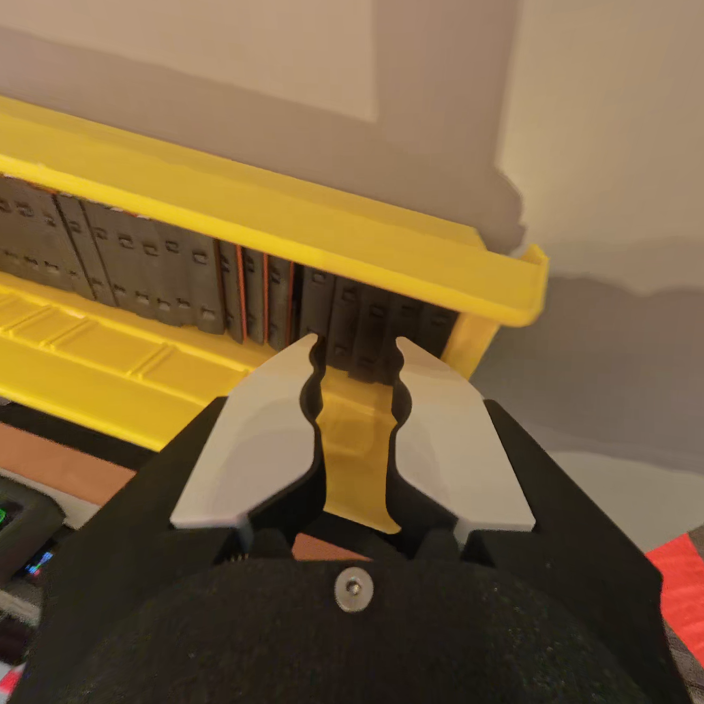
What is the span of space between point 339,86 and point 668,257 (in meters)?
0.154

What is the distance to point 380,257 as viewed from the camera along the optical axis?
80 millimetres

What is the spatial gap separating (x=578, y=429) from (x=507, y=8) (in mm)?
204

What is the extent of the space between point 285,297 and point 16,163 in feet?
0.288

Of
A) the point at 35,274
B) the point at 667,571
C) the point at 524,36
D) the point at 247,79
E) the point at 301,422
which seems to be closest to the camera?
the point at 301,422

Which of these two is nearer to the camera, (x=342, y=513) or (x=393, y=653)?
(x=393, y=653)

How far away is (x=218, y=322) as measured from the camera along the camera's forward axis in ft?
0.556

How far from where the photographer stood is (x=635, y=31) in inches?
4.19

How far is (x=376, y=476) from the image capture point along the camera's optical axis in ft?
0.444

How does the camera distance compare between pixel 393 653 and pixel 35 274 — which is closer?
pixel 393 653

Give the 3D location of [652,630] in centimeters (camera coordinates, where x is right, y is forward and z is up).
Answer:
(4.5, 4.6, -4.2)

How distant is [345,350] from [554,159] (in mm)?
116

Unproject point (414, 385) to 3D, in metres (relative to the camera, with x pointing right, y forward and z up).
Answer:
(0.019, 0.098, -0.011)

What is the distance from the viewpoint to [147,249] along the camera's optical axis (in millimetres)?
157

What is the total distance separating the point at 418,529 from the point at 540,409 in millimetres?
162

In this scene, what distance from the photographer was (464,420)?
0.278ft

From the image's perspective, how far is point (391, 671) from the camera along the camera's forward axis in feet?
0.130

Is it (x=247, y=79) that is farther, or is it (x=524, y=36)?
(x=247, y=79)

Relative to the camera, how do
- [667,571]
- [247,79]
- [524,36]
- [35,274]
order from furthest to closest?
[667,571] > [35,274] > [247,79] > [524,36]

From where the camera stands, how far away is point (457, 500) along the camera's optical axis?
64 millimetres

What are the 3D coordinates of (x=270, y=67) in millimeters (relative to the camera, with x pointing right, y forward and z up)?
(-33, 139, 116)

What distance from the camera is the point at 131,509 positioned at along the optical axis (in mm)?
63

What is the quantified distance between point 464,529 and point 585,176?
0.470 ft
